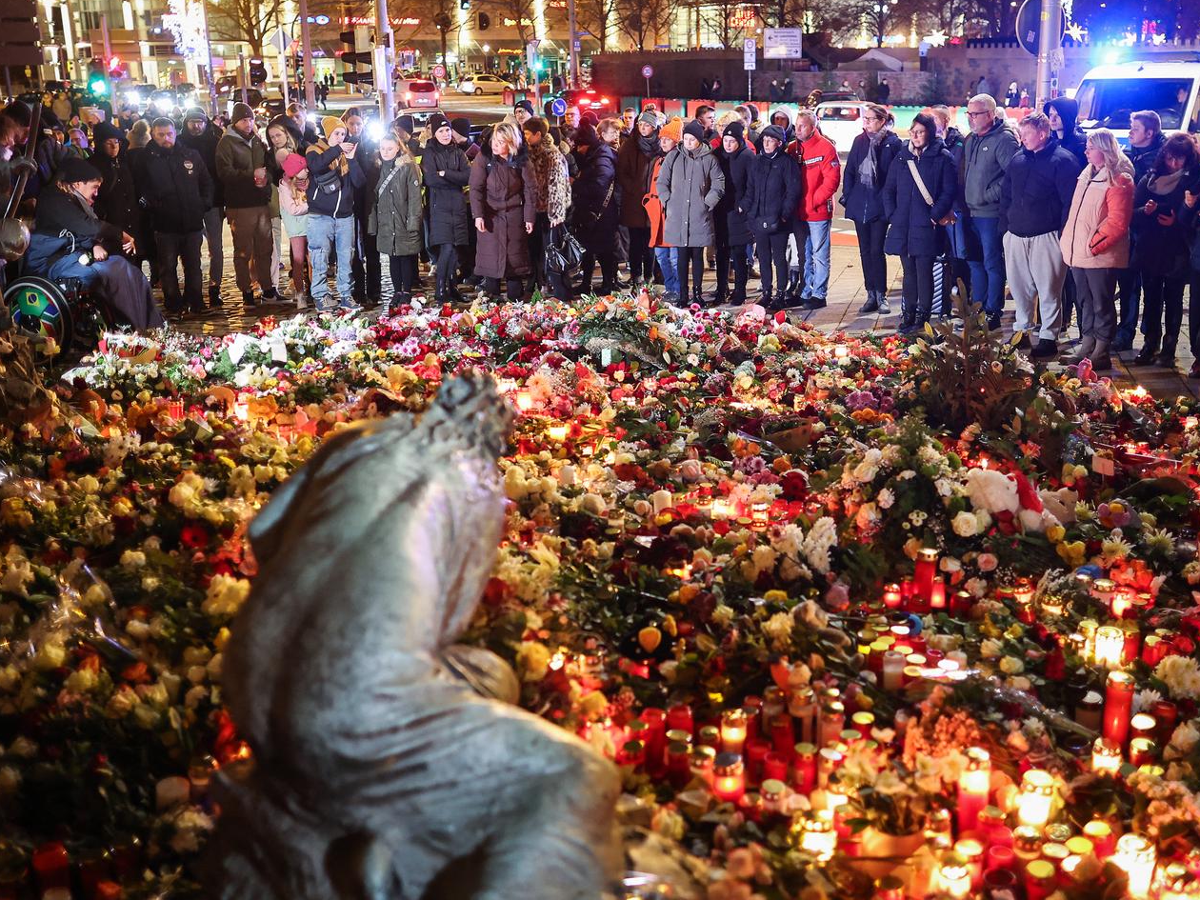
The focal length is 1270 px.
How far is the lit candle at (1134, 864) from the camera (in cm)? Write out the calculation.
Opposite edges: (1133, 833), (1133, 897)
Physical span: about 16.8 cm
Span in pixels = 897 - 833 = 64 px
Distance from the camera = focal length * physical span / span in pixels = 1270 * 16.8 / 64 = 333.4 cm
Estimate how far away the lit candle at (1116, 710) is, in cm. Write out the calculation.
Opposite edges: (1121, 670), (1114, 747)
Physical span: about 24.2 cm
Span in pixels = sqrt((1121 - 1114)^2 + (747 - 670)^2) = 77 px
Distance from the camera = focal length * physical span / span in pixels = 1270 * 24.2 / 77 = 399.1 cm
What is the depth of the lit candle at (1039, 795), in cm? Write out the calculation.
Opposite edges: (1043, 770), (1029, 825)
Physical span: about 15.7 cm
Span in pixels = sqrt((1043 - 1029)^2 + (825 - 770)^2) = 57 px
Distance from the camera = focal length * physical span / span in pixels = 1270 * 15.7 / 57 = 349.8 cm
